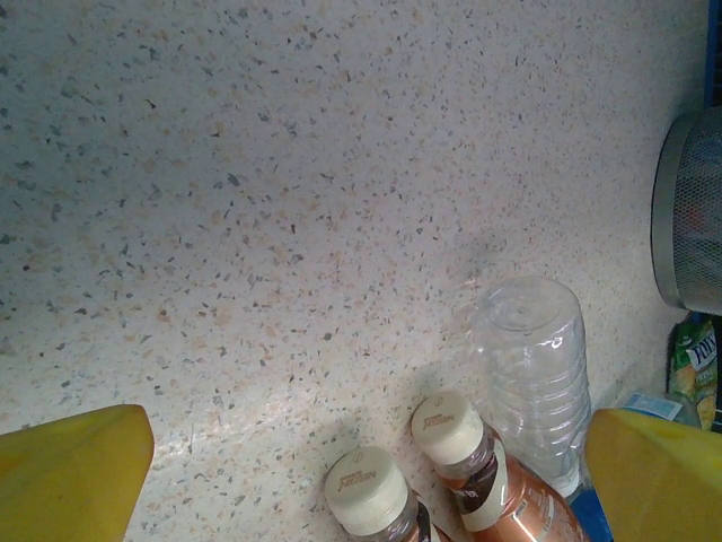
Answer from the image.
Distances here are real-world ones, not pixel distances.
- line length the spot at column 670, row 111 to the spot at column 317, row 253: 441 millimeters
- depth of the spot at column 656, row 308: 448 millimeters
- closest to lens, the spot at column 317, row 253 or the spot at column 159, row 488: The spot at column 159, row 488
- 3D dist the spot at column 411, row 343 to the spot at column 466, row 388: 58 millimeters
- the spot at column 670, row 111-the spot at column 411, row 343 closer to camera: The spot at column 411, row 343
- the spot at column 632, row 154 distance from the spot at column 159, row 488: 421 millimeters
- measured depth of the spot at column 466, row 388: 251 millimeters
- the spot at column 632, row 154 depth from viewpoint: 379 millimeters
